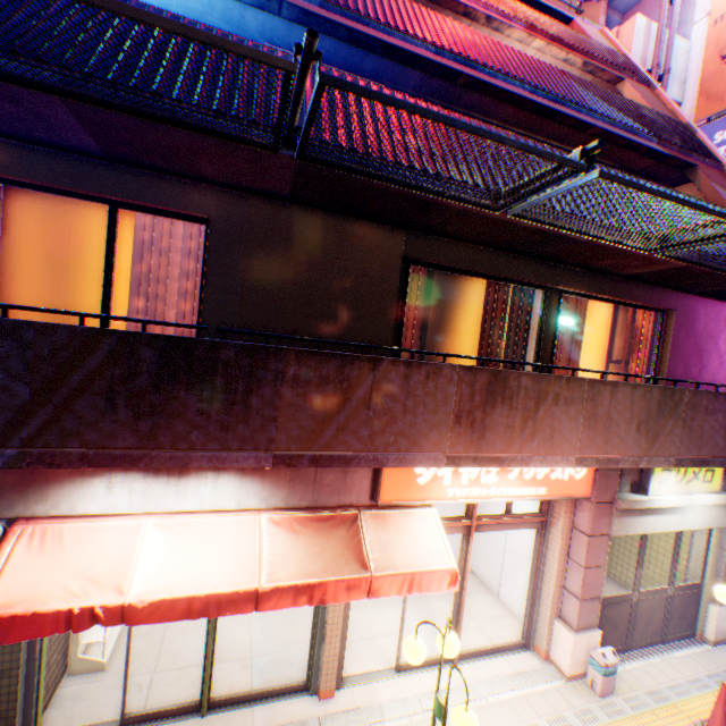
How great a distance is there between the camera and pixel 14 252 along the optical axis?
428cm

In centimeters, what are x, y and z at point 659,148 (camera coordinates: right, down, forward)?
(638, -462, 780)

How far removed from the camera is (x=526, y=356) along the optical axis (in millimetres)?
6594

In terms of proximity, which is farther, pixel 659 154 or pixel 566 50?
pixel 566 50

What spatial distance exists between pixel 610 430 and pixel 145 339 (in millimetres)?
5806

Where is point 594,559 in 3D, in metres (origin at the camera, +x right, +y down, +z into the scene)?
(4.14, 3.52, 6.48)

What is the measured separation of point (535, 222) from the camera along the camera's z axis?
443 centimetres

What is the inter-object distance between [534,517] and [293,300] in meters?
5.95

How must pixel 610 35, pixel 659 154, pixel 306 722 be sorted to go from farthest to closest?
pixel 610 35 > pixel 659 154 > pixel 306 722

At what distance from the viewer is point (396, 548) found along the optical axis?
4.89 meters

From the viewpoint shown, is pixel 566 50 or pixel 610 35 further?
pixel 610 35

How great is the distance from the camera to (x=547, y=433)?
15.5 ft

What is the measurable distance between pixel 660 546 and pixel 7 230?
13.6 meters

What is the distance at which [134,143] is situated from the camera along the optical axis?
368cm

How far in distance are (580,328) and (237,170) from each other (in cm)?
645

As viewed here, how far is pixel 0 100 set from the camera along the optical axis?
3.17 meters

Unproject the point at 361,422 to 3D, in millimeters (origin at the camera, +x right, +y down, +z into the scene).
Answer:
(-18, 640, 3902)

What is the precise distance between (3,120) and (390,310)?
457 centimetres

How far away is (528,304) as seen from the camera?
6.52 metres

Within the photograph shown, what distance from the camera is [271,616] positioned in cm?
717

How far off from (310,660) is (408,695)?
1687 mm

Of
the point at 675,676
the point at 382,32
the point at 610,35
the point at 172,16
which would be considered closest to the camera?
the point at 172,16

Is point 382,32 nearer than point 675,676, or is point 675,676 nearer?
point 382,32
